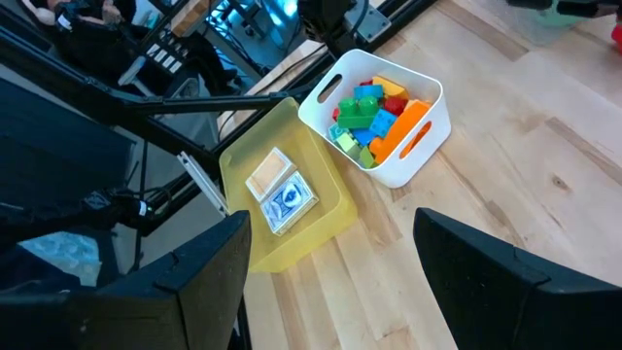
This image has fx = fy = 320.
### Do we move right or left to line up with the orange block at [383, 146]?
right

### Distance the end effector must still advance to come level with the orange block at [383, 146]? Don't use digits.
three hundred one millimetres

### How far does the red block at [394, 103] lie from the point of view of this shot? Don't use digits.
four hundred fifty millimetres

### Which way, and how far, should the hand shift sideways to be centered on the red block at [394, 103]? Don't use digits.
right by one hundred nine millimetres

